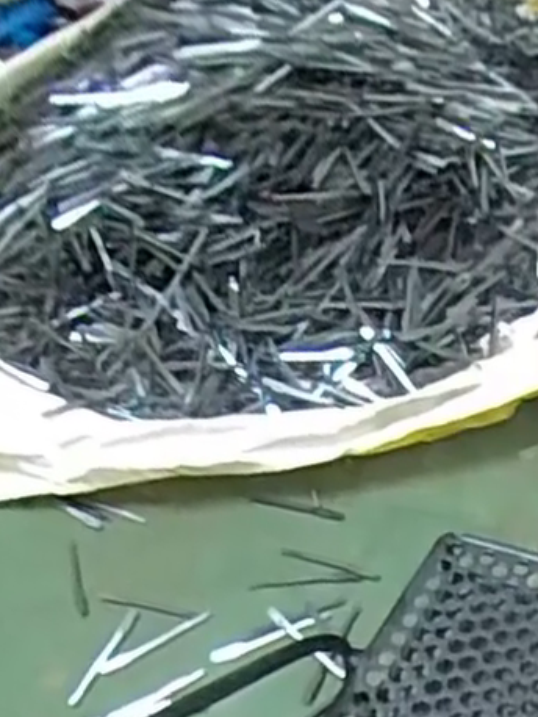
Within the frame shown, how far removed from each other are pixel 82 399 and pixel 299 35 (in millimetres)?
412

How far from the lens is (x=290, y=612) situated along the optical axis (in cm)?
56.2

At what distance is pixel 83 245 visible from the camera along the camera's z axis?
807 millimetres

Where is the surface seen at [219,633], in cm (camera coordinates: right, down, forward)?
(-2.9, 15.5, 56.7)

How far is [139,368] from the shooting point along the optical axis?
0.73m

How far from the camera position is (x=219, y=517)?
64.9 cm

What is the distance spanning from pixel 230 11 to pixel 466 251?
352 mm

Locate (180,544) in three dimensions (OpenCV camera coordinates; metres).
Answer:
(-0.055, 0.116, 0.637)

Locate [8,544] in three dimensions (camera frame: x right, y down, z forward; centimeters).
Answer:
(-16.7, 12.2, 67.7)

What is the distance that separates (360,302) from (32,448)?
9.40 inches

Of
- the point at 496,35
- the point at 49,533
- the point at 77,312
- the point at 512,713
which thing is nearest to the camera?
the point at 512,713

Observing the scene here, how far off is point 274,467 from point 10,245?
0.34 meters

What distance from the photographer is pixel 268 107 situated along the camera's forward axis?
0.87m

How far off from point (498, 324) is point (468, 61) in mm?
393

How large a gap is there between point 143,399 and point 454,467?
0.22m

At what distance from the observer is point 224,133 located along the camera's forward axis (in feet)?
2.79

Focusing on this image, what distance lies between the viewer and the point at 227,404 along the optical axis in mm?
689

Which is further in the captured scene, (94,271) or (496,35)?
(496,35)

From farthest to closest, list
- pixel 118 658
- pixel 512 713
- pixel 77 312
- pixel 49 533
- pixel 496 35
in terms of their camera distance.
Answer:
pixel 496 35 > pixel 77 312 > pixel 49 533 > pixel 118 658 > pixel 512 713

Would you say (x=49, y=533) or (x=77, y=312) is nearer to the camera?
(x=49, y=533)

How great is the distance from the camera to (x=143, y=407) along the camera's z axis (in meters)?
0.70

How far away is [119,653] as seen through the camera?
1.880 ft
